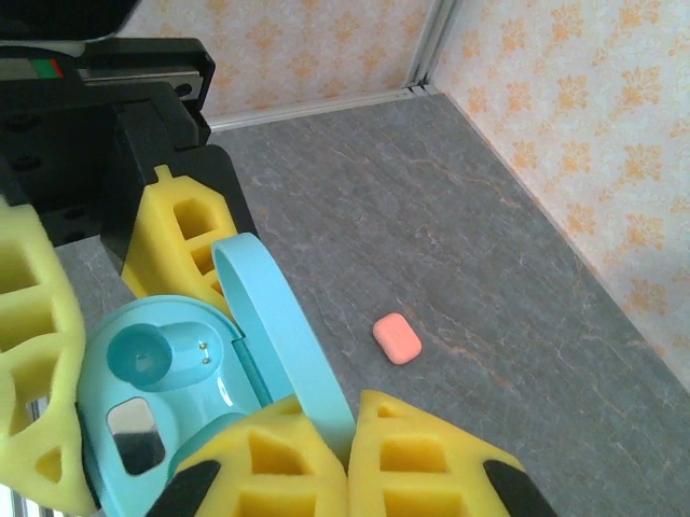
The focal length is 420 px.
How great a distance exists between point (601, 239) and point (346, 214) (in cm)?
38.6

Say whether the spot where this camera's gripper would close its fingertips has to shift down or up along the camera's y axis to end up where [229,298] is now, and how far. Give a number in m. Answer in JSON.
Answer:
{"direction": "up", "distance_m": 0.024}

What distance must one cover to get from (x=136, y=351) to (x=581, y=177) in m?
0.682

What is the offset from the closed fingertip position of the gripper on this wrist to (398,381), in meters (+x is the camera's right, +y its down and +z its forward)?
(0.057, 0.114, 0.401)

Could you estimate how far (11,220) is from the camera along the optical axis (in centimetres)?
8.6

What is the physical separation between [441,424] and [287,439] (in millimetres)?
27

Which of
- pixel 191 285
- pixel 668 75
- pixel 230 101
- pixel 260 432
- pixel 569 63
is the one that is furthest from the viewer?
pixel 230 101

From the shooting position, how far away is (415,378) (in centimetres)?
50.0

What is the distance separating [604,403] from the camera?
529 mm

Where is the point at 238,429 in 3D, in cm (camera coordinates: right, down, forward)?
(-1.9, 3.0, 7.3)

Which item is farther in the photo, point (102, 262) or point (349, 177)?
point (349, 177)

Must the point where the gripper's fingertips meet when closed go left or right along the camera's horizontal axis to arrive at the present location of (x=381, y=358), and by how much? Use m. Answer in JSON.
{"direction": "right", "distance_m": 0.038}

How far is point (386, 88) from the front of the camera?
87.3 centimetres

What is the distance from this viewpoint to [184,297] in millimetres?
107

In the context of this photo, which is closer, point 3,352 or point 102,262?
point 3,352

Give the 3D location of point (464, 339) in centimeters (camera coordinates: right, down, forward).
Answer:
(14.7, 10.9, 54.0)

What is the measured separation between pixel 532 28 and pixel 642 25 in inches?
6.42

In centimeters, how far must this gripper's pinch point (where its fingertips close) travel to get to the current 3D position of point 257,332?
3.3

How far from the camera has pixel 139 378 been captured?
9.8cm

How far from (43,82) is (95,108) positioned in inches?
0.44

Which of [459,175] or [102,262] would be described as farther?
[459,175]

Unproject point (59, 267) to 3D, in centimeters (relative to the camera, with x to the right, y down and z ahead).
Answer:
(-6.3, 0.3, 9.2)

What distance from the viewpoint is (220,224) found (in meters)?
0.117

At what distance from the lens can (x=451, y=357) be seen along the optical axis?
52.4 cm

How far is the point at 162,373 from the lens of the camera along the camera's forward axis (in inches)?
3.95

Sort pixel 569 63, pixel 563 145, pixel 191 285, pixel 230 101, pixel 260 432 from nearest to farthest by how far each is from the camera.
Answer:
1. pixel 260 432
2. pixel 191 285
3. pixel 569 63
4. pixel 563 145
5. pixel 230 101

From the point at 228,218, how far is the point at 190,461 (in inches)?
2.75
